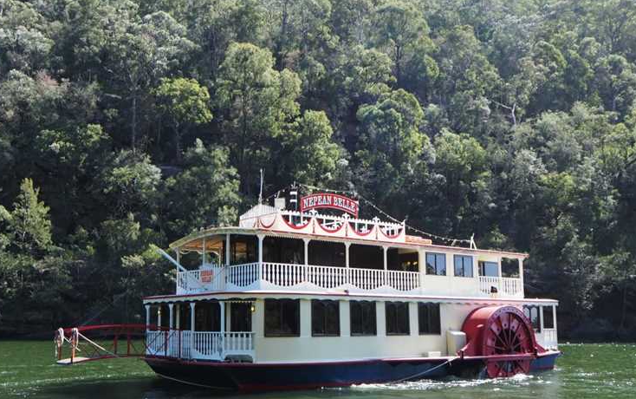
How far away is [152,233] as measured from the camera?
48.4 meters

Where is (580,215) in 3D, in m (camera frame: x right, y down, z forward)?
(19.05, 1.16, 53.80)

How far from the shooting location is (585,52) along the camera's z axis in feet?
254

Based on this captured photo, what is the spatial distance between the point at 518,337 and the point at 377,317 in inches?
227

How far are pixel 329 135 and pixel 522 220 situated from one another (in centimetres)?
1613

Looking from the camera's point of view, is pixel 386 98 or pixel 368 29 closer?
pixel 386 98

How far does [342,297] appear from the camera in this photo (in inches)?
836

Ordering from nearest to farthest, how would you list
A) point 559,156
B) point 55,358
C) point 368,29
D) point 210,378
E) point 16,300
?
point 210,378, point 55,358, point 16,300, point 559,156, point 368,29

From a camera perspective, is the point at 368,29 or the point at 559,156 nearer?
the point at 559,156

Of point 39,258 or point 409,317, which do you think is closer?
point 409,317

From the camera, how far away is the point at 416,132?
5978cm

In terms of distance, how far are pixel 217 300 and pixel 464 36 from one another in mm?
59930

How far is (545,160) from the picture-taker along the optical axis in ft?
201

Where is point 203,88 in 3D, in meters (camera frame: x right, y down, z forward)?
(-8.60, -8.27, 55.26)

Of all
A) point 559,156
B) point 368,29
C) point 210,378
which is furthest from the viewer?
point 368,29

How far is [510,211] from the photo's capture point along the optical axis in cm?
5796

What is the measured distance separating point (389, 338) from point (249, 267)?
5.04 metres

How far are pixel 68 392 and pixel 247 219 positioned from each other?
7.03 m

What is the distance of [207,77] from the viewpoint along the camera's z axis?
6036cm

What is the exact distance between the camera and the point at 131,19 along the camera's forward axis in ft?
210

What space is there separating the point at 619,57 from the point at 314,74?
32.9 m

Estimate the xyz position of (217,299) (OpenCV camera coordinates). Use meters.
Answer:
(-2.75, 2.72, 20.05)

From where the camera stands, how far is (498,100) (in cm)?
7352
